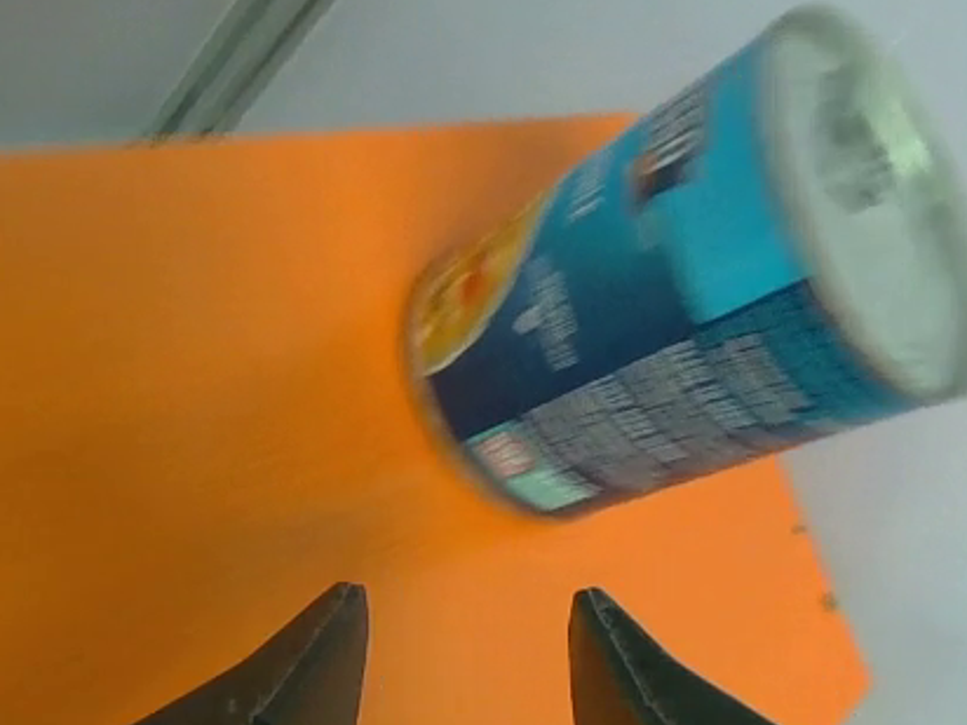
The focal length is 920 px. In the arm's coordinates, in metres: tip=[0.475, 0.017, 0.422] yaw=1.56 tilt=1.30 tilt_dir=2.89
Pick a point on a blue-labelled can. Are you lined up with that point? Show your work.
Blue-labelled can: at (747, 282)
Going straight down, the gripper lands at: (265, 659)
Error right in the picture ~ 0.035 m
Error up in the picture ~ 0.060 m
Picture right, in the arm's axes = (cos(yaw), sin(yaw)) = (cos(1.56), sin(1.56)) = (0.011, 1.000)
Picture up, in the arm's axes = (-sin(yaw), cos(yaw)) = (-1.000, 0.011)
Move = error right * picture right + error up * picture up = 0.035 * (0.011, 1.000) + 0.060 * (-1.000, 0.011) = (-0.060, 0.036) m
Target = tip + move = (0.475, 0.017) + (-0.060, 0.036) = (0.415, 0.053) m
Length of the move = sqrt((-0.060)**2 + 0.036**2) = 0.070 m
Lined up (within 0.02 m)? 0.070 >= 0.02, so no
